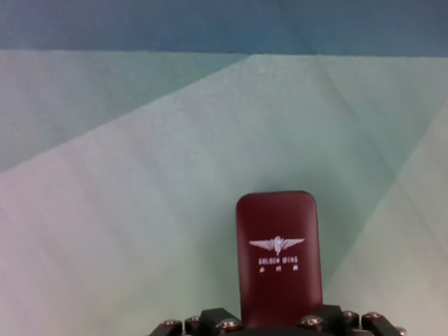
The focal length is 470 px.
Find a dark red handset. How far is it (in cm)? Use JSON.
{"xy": [277, 225], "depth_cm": 27.3}
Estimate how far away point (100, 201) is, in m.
0.30
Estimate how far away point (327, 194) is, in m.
0.30
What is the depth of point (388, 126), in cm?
29.9
